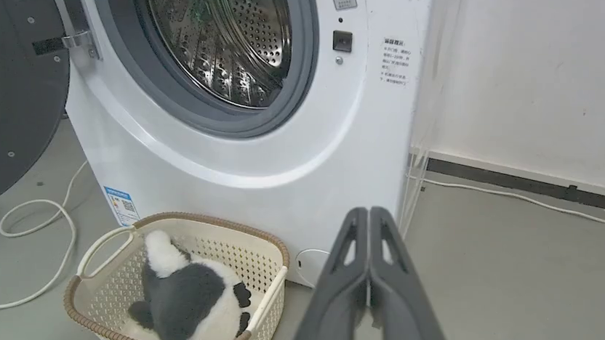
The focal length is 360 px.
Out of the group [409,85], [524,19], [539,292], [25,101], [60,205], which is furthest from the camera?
[60,205]

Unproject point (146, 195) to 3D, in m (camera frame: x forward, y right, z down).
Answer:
(0.731, -0.295, 0.051)

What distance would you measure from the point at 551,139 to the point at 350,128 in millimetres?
677

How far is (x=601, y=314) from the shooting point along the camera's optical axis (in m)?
0.595

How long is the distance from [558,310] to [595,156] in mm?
426

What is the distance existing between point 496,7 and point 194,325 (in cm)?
85.7

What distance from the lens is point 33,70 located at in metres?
0.552

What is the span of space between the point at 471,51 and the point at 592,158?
0.411m

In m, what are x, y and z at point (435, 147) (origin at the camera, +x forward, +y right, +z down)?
(0.970, 0.373, -0.067)

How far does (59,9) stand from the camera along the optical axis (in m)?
0.566

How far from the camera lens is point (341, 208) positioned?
1.722 ft

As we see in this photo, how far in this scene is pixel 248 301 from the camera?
1.971 feet

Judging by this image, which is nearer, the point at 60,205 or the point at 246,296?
the point at 246,296

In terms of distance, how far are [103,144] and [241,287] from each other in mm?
363

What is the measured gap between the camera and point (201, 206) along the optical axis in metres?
0.674

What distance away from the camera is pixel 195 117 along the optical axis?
0.596m

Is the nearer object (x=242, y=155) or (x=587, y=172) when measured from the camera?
(x=242, y=155)

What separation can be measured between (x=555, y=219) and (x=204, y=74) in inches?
34.54

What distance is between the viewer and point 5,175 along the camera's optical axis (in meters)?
0.568

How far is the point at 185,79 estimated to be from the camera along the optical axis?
63.8cm

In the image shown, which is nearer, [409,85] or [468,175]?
[409,85]

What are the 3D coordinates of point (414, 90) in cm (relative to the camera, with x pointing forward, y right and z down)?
(38.7, 12.3, -8.8)

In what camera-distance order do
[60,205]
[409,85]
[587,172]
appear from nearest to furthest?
[409,85] < [587,172] < [60,205]
